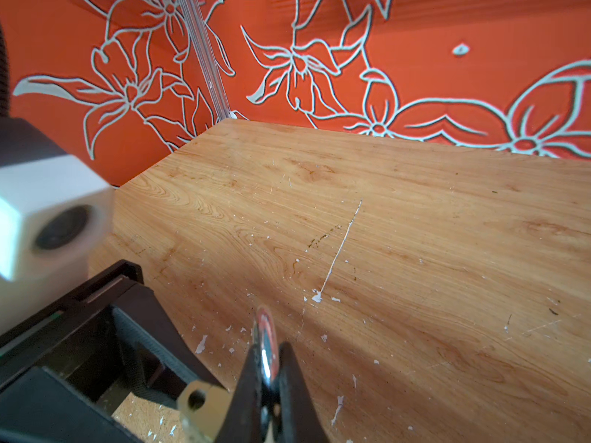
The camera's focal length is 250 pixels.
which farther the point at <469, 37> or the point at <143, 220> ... The point at <143, 220>
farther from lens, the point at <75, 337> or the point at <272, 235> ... The point at <272, 235>
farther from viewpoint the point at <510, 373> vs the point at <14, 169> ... The point at <510, 373>
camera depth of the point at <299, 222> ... 39cm
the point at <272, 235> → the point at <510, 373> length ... 28cm
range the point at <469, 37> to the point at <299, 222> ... 36cm
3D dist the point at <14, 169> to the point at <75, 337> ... 8cm
